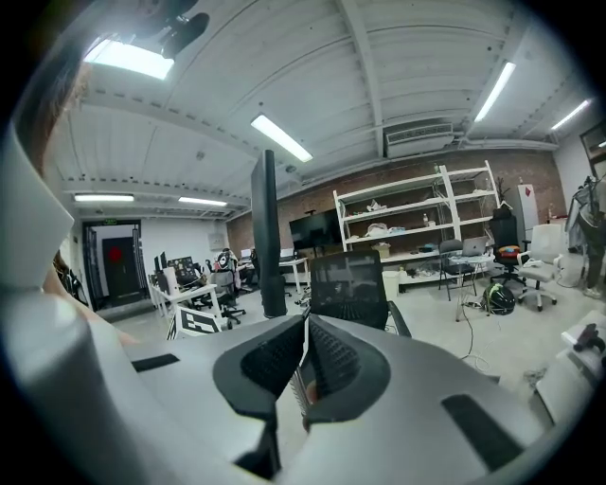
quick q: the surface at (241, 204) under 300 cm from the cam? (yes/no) No.
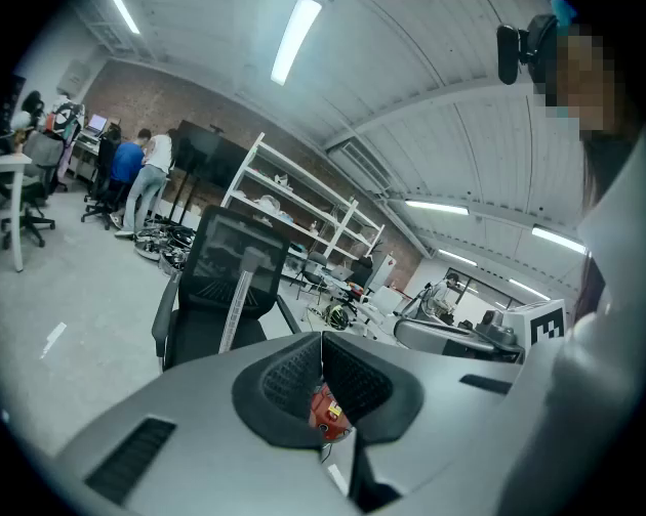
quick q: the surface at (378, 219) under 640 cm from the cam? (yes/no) Yes.
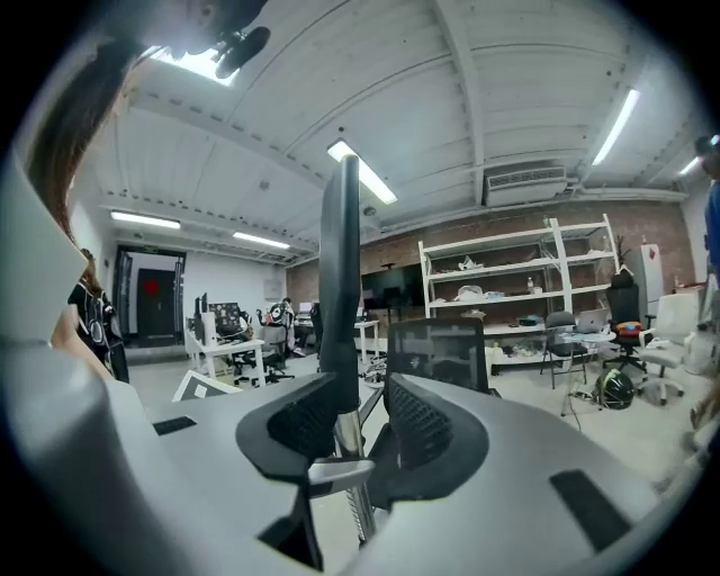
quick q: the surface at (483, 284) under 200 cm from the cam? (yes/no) No.
